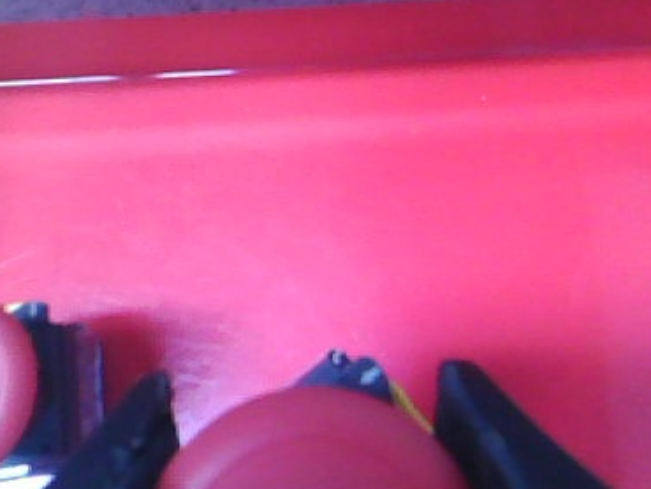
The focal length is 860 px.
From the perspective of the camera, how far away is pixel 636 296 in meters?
0.246

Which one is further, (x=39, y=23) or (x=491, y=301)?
(x=491, y=301)

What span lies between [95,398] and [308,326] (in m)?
0.060

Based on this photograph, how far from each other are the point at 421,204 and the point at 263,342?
0.060 meters

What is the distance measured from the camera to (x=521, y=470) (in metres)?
0.087

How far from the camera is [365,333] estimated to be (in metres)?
0.243

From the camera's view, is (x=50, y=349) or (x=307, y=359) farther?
(x=307, y=359)

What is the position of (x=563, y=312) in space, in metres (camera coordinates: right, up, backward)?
(0.066, -0.019, -0.245)

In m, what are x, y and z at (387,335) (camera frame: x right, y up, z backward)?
(0.017, -0.025, -0.243)

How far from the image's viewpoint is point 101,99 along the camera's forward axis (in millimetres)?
258

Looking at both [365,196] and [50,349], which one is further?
[365,196]

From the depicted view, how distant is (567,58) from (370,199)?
0.242ft

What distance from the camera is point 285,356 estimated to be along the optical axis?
242mm

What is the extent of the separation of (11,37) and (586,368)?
0.179 m

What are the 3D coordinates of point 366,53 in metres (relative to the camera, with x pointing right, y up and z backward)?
(0.012, 0.056, -0.251)

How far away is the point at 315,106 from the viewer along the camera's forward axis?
258 mm

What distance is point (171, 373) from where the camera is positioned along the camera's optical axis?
24.1 centimetres

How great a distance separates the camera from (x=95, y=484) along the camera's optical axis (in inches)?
3.37

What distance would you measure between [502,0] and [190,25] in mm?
82

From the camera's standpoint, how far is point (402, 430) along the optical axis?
0.305ft
